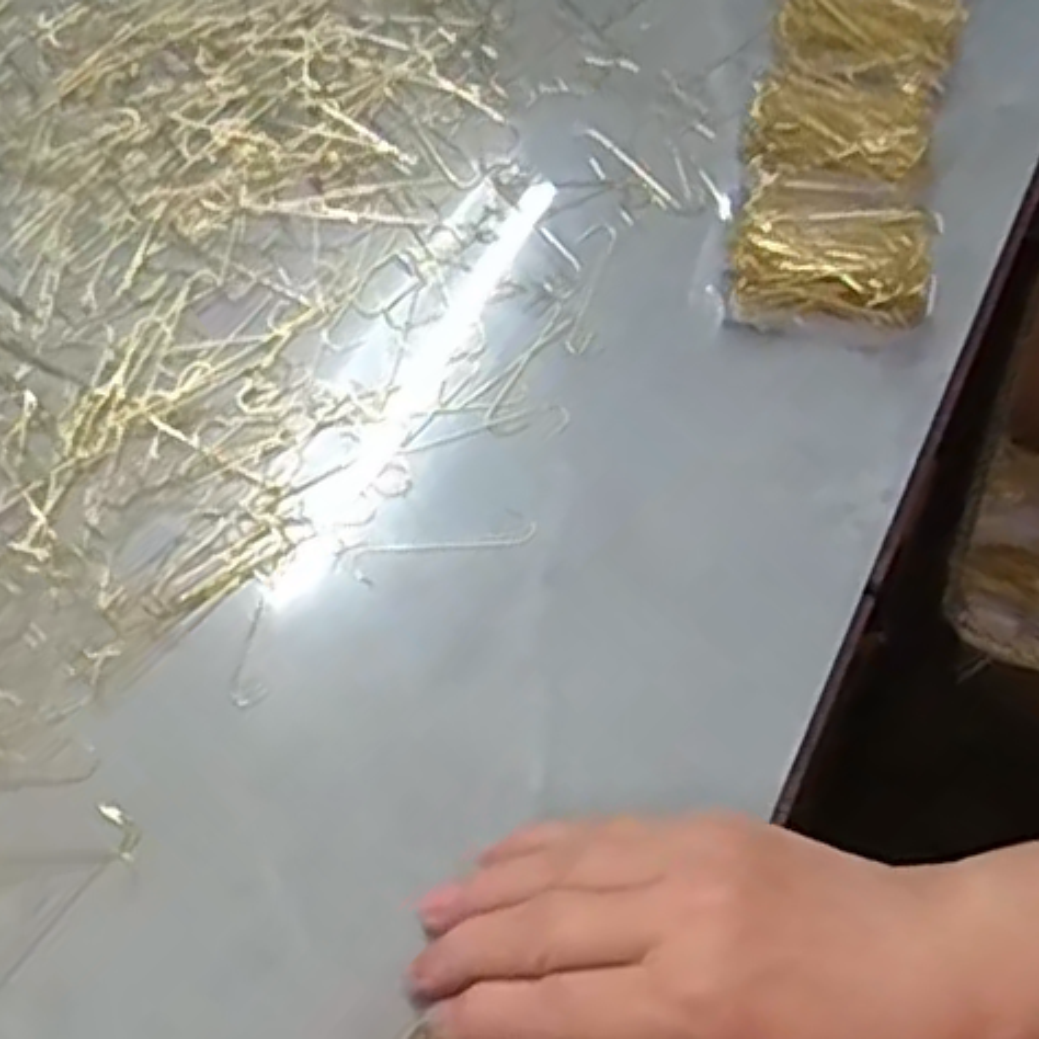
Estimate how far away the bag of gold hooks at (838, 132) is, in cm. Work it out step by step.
Endpoints: (749, 113), (929, 146)
True size ≈ 7.1 cm
Apparent size = √((929 − 749)² + (146 − 113)²) = 183 px
Focal length ≈ 1250 px
Distance = focal length × true size ÷ apparent size = 1250 × 7.1 ÷ 183 = 48.5 cm
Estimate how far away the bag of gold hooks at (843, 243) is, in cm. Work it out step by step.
Endpoints: (727, 252), (932, 252)
True size ≈ 7.4 cm
Apparent size = 932 − 727 = 205 px
Distance = focal length × true size ÷ apparent size = 1250 × 7.4 ÷ 205 = 45.1 cm
